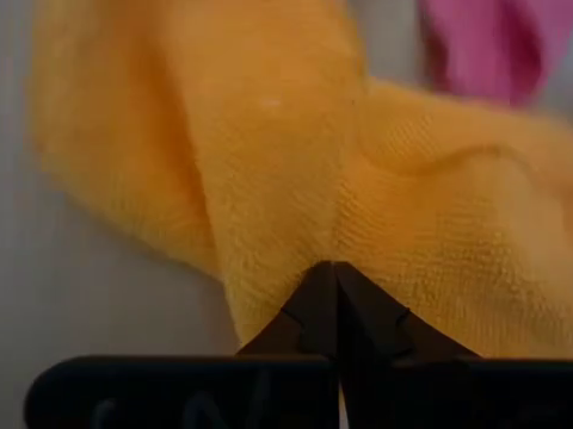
Tell me the distance from the viewpoint to the surface at (x=390, y=262). In m, please.

From the viewpoint of this photo, the surface at (x=390, y=262) is 0.111 meters away.

Tell me the distance from the viewpoint to the surface at (x=344, y=229). In m, please.

From the viewpoint of this photo, the surface at (x=344, y=229) is 0.111 meters away.

Tell me the distance from the viewpoint to the surface at (x=327, y=217). In m, please.

From the viewpoint of this photo, the surface at (x=327, y=217) is 0.108 meters away.

Tell me the distance from the viewpoint to the surface at (x=566, y=346). In m, please.

From the viewpoint of this photo, the surface at (x=566, y=346) is 0.124 meters away.

Tell me the distance from the viewpoint to the surface at (x=486, y=254). In m, please.

From the viewpoint of this photo, the surface at (x=486, y=254) is 0.111 meters away.

Tell me the distance from the viewpoint to the surface at (x=287, y=230). In m, please.

From the viewpoint of this photo, the surface at (x=287, y=230) is 0.106 meters away.

